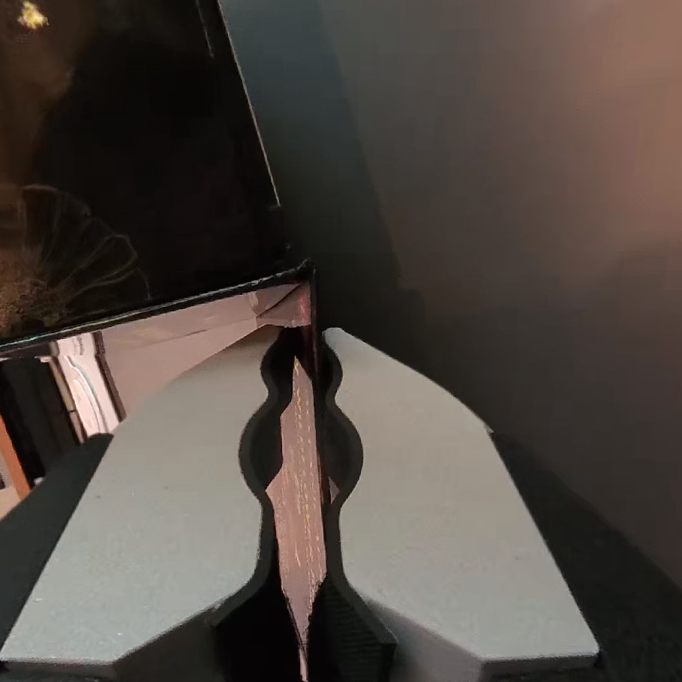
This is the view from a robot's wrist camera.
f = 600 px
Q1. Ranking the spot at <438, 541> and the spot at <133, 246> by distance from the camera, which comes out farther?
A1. the spot at <133, 246>

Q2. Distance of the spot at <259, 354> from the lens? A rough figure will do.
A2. 11 centimeters

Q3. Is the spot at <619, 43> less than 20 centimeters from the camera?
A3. yes

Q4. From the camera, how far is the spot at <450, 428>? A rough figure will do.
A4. 10 centimeters

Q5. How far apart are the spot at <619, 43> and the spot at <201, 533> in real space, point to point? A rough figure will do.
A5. 10 centimeters

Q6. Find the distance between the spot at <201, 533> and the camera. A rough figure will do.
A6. 8 centimeters

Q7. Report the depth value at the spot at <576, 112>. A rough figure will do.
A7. 12 centimeters

